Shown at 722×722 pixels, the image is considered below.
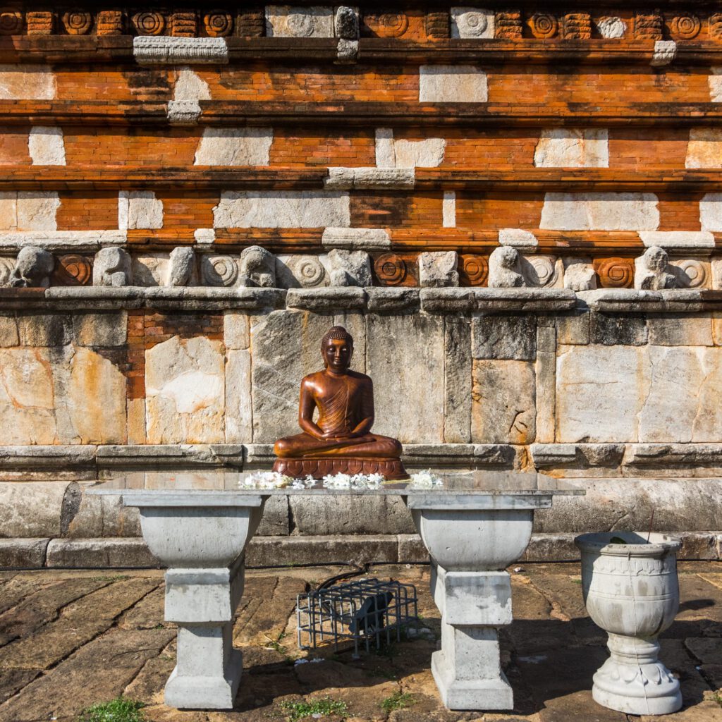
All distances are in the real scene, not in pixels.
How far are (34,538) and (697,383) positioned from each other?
6186 mm

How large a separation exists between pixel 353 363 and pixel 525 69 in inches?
145

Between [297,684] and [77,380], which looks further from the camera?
[77,380]

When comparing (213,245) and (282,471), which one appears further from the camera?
(213,245)

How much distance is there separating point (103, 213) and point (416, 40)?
3.67m

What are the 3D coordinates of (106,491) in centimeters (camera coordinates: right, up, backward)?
(-128, -66, -374)

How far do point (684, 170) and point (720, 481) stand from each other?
315 cm

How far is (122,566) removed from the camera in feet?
21.0

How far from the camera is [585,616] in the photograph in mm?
5082

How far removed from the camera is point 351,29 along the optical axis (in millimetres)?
7637

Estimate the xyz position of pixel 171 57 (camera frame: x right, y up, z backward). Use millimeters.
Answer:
(-1931, 3096, -7625)

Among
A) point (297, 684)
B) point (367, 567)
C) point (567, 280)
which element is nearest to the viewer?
point (297, 684)

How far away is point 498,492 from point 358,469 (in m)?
1.16

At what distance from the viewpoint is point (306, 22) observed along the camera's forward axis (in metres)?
7.82

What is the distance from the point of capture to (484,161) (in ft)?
25.3

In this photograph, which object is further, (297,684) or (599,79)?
(599,79)

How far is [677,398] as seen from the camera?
7043mm

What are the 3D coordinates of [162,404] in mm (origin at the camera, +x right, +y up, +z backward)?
(-1829, -400, -6891)

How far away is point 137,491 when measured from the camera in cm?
370

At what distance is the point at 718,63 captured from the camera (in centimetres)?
788

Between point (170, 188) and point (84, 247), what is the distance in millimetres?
1018

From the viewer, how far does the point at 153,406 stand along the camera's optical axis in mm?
6891

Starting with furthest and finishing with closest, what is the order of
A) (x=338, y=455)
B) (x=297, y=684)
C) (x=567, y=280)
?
1. (x=567, y=280)
2. (x=338, y=455)
3. (x=297, y=684)
